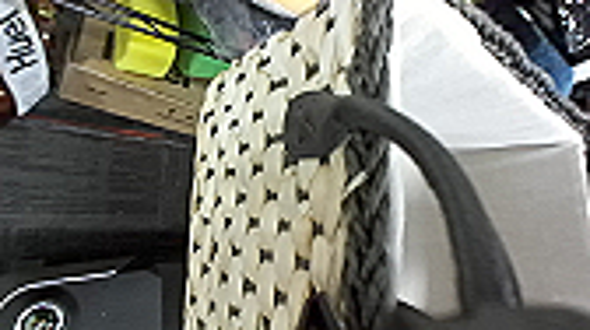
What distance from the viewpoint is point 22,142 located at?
2.265ft

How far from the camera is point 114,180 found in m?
0.798

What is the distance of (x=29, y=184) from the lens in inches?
27.87

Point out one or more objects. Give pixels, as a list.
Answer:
- rectangular tan-and-dark woven basket (265,201)

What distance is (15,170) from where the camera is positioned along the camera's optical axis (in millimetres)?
692

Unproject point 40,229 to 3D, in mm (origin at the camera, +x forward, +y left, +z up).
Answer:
(709, 568, -128)

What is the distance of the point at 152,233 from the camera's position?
849 mm

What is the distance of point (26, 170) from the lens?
704 millimetres

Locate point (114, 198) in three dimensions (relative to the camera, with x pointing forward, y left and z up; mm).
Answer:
(803, 452, -63)

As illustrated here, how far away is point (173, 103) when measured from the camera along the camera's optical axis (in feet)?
2.449

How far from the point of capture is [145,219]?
0.846 metres
